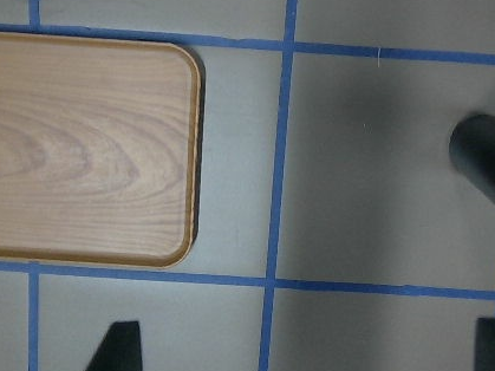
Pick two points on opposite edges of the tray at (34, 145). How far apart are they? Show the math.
Actual size ≈ 22.4 cm
Edges: (30, 258), (44, 35)
Apparent size = sqrt((44 - 30)^2 + (258 - 35)^2) = 223 px
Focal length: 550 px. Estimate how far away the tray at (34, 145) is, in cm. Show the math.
Depth = focal length * actual size / apparent size = 550 * 22.4 / 223 = 55.2 cm
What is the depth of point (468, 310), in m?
0.57
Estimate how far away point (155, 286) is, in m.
0.56
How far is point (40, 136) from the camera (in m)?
0.53
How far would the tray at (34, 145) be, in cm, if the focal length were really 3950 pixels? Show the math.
Depth = focal length * actual size / apparent size = 3950 * 22.4 / 223 = 396.8 cm
